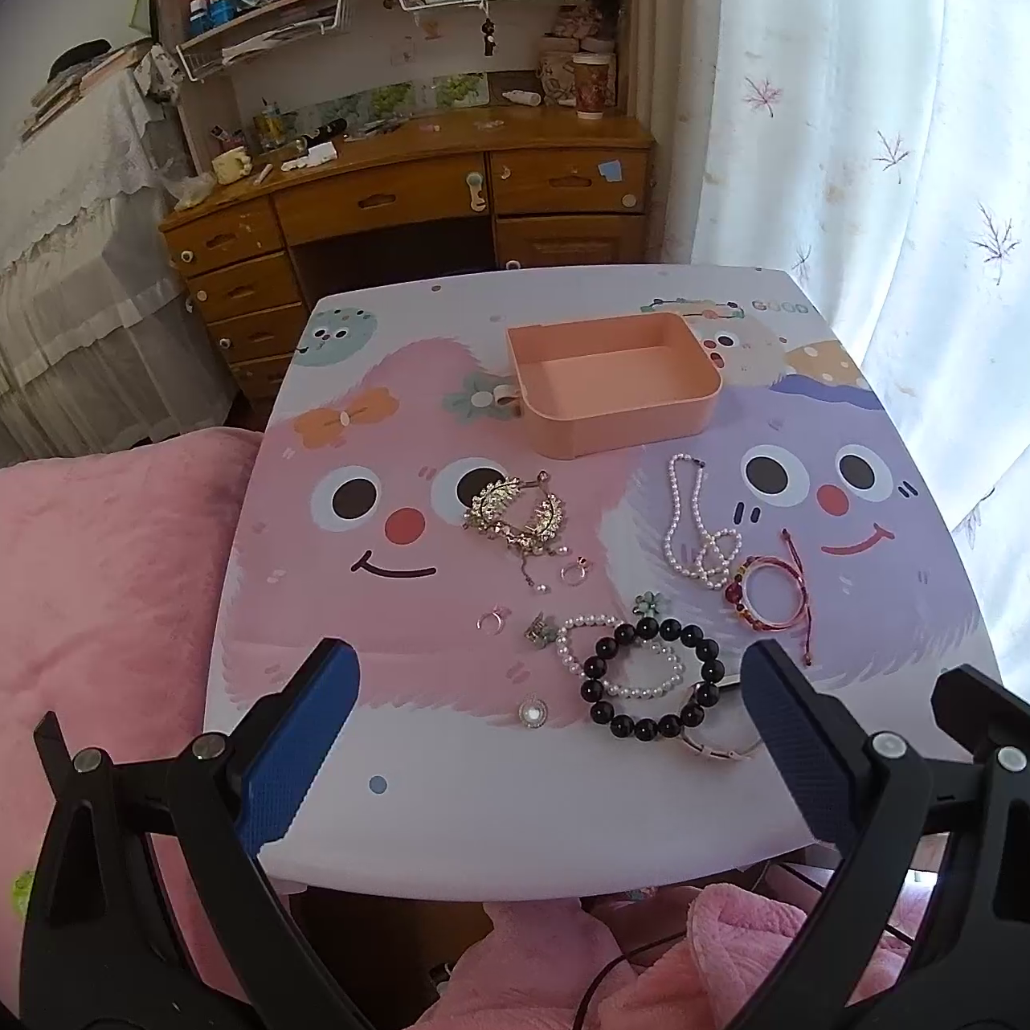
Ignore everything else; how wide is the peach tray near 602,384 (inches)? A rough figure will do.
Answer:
7 inches.
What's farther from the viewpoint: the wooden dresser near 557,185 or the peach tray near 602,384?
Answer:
The wooden dresser.
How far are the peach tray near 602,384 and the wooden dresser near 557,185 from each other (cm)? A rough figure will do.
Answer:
69 centimetres.
